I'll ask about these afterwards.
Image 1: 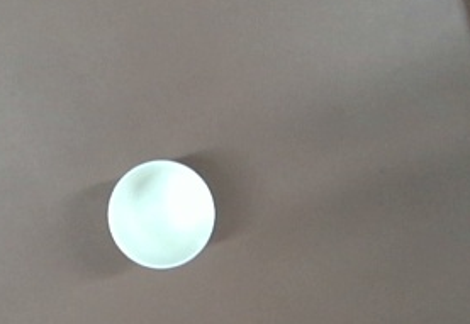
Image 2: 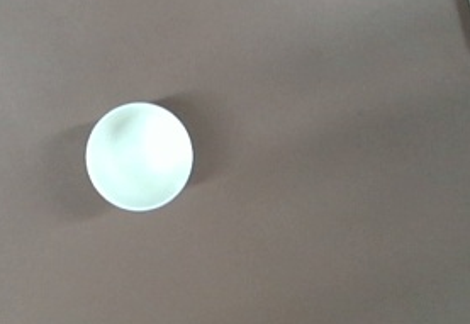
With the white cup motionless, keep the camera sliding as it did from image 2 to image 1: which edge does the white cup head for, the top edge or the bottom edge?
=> the bottom edge
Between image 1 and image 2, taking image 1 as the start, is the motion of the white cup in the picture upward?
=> yes
